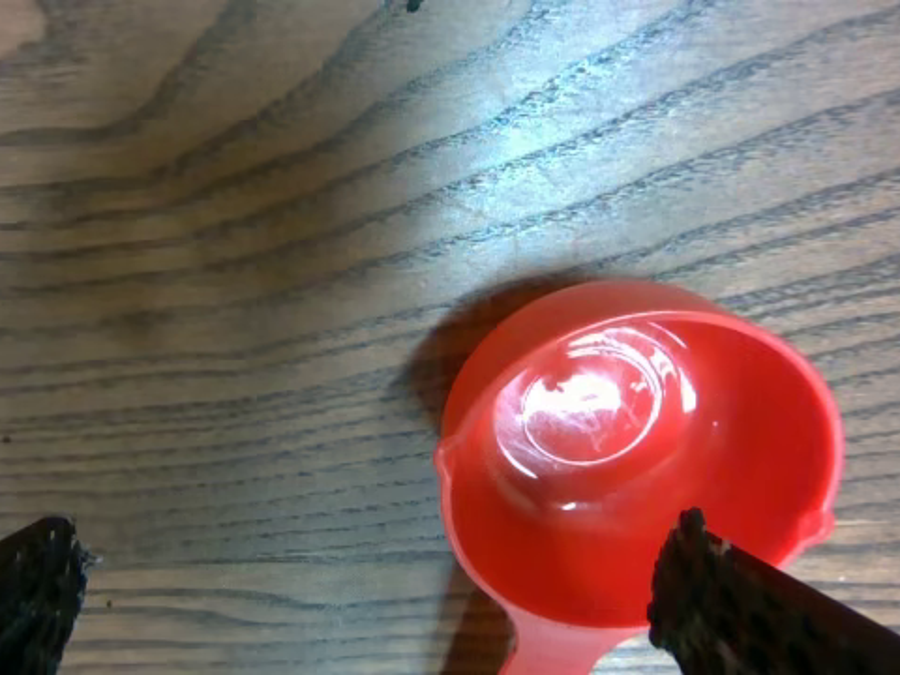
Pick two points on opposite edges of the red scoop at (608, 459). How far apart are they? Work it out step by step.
True size ≈ 6.5 cm
Edges: (453, 545), (798, 356)
Size in the image = √((798 - 453)² + (545 - 356)²) = 393 px
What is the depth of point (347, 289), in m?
0.12
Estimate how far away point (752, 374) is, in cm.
11.0
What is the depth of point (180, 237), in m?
0.12
